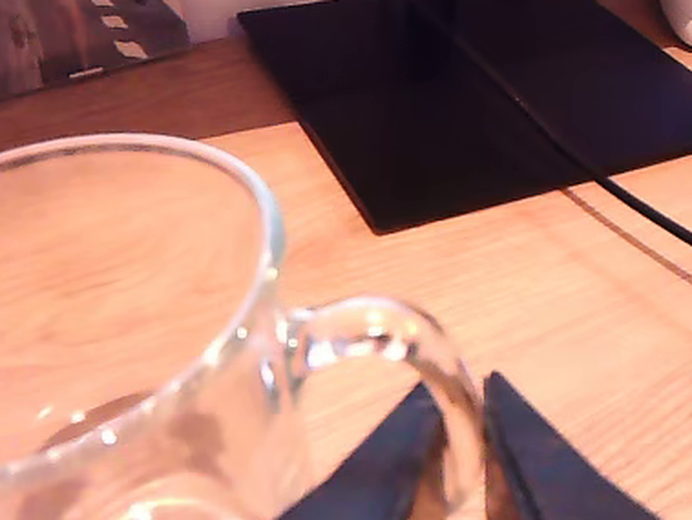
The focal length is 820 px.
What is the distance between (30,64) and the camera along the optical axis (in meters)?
0.366

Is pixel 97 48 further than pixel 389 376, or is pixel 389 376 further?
pixel 97 48

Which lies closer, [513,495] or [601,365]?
[513,495]

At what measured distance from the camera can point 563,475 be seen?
0.313ft

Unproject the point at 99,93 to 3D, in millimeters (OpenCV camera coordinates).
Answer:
(-106, -72, 371)

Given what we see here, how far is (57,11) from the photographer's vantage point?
36.1 centimetres

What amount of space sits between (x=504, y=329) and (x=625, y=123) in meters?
0.135

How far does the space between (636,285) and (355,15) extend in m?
0.220

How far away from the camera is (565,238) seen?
0.952 ft

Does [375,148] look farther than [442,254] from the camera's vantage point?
Yes

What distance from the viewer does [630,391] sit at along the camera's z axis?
0.236 m

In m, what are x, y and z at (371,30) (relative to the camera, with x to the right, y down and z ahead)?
(0.012, -0.114, 0.405)

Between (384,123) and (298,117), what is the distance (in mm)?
37

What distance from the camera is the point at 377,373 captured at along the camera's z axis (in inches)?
9.59

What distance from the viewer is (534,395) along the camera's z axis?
0.236m

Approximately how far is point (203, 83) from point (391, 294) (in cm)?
16.3

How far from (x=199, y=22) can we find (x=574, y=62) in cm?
18.2

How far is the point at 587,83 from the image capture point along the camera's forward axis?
367 mm

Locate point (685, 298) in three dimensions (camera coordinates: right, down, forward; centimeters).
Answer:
(11.3, 1.3, 26.5)

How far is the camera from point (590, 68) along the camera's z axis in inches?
14.89

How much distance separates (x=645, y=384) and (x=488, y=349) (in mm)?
47

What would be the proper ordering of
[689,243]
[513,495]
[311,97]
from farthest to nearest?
[311,97] > [689,243] > [513,495]

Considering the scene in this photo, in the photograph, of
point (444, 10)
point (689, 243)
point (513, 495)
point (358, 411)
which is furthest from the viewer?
point (444, 10)
